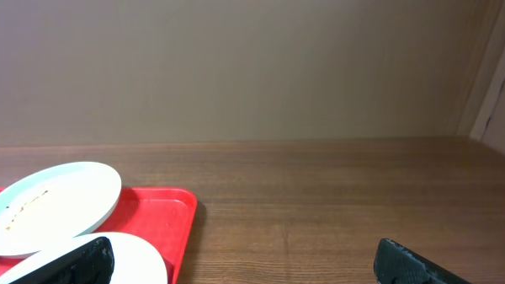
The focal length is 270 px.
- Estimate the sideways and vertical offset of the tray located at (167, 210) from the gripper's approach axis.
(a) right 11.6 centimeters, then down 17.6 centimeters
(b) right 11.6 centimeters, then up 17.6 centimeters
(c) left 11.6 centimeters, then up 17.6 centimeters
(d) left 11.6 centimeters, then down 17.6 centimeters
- d
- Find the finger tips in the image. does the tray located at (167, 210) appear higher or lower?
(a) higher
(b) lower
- a
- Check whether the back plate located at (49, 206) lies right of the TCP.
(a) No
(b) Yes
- a
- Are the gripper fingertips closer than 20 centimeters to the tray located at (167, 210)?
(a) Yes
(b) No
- b
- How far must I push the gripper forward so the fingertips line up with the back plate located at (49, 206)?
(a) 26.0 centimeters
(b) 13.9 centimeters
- a
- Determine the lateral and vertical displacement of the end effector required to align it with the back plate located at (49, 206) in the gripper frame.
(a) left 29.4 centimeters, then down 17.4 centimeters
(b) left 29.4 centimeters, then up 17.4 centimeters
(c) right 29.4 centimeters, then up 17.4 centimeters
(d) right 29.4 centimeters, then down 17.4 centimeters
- a
